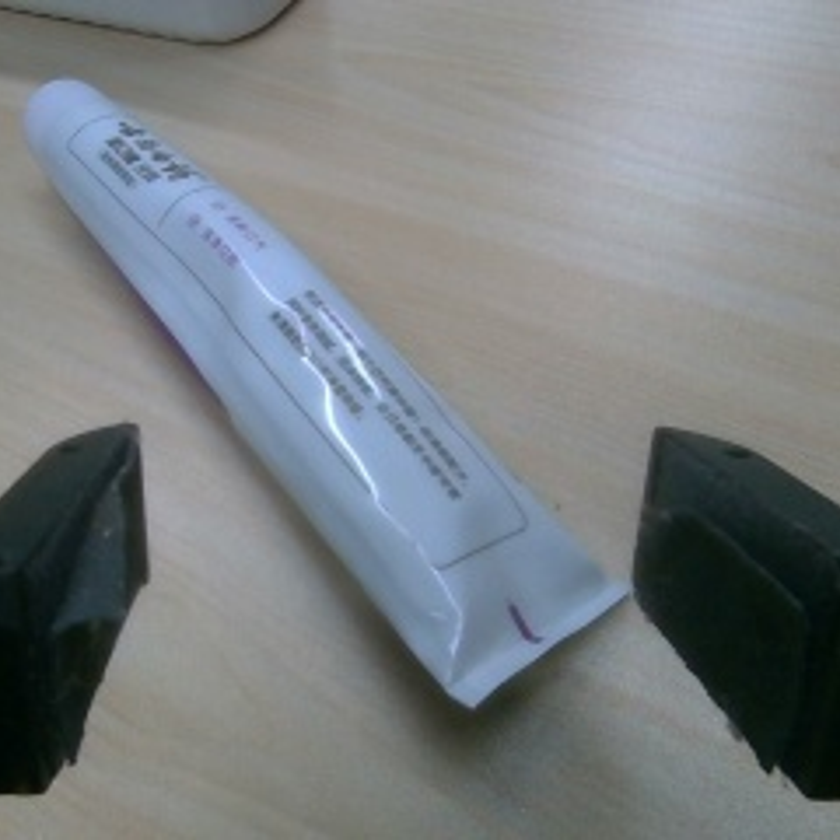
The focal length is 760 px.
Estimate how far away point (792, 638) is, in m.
0.069
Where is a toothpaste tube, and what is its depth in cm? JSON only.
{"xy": [484, 586], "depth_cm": 12.0}
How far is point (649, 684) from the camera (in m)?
0.129
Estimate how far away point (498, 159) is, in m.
0.211
